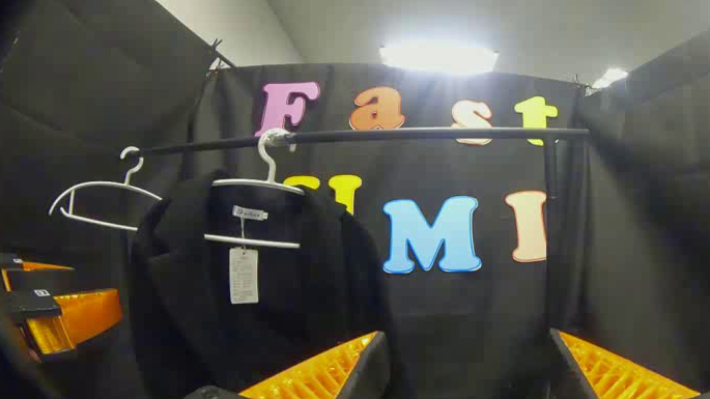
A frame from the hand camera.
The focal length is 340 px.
Can you tell if the spot at pixel <309, 204> is closer to the camera than the spot at pixel <481, 306>? Answer yes or no. yes
Can you tell if the spot at pixel <479, 56> is closer to the camera than the spot at pixel <464, 264>? Answer yes or no. no
Can you tell if the spot at pixel <563, 142> is closer to the camera than the spot at pixel <483, 341>? Answer yes or no. no
Depth to the spot at pixel <567, 3>, please. Give it in mm. Use a full sentence. Seen from the camera, the spot at pixel <567, 3> lies at a depth of 1786 millimeters.
How far apart, point to point, are the spot at pixel <567, 3> and the spot at pixel <464, 264>? Give it in mm. Use a full sentence. The distance of the spot at pixel <567, 3> from the spot at pixel <464, 264> is about 2466 millimeters.
